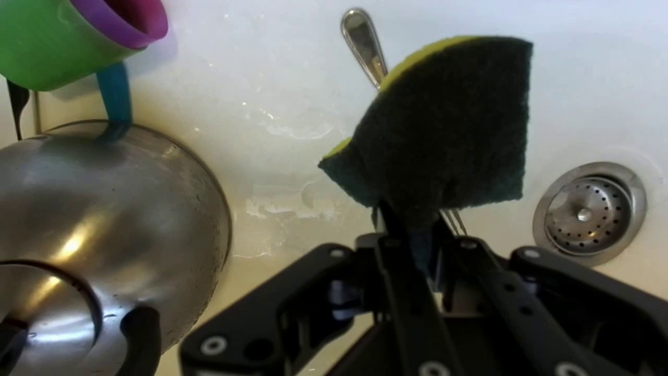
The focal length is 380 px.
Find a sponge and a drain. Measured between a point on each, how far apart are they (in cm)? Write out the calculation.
Sponge: pixel (453, 119), depth ~ 12.4 cm
Drain: pixel (589, 214), depth ~ 37.9 cm
Gap across the image ~ 21.8 cm
Depth gap = 37.9 - 12.4 = 25.5 cm
Straight-line distance = sqrt(gap across the image**2 + depth gap**2) = sqrt(21.8**2 + 25.5**2) = 33.5 cm
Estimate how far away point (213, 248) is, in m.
0.298
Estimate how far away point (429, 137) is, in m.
0.127
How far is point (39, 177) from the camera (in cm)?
24.1
